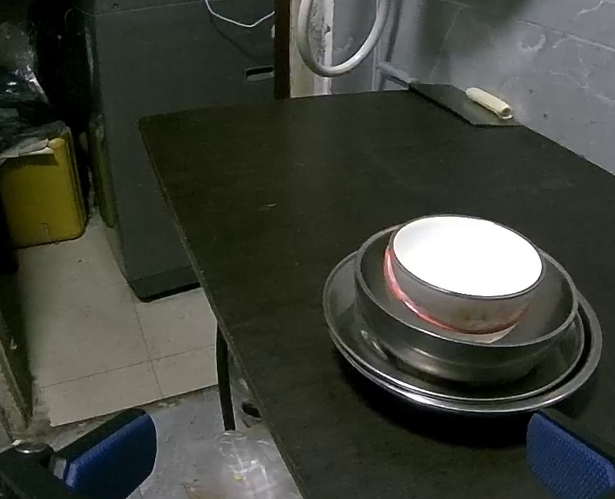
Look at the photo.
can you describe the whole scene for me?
a dark table stands by a grey wall, with metal bowls nested on it and a bowl with a bright white inside on top. behind the table there's a tall dark grey appliance or cabinet, and a yellow container sits on the tiled floor to the left. two blue gripper fingers poke in at the bottom corners.
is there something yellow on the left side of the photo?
yes, there's a yellow container on the floor at the left.
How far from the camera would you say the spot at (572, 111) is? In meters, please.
The camera sees the spot at (572, 111) at a depth of 0.652 m.
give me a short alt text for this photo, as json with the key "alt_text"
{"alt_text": "a stack of nested bowls on a dark table in a room with a tiled floor"}
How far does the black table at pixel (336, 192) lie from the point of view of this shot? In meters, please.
The z-distance from the camera to the black table at pixel (336, 192) is 0.538 m.
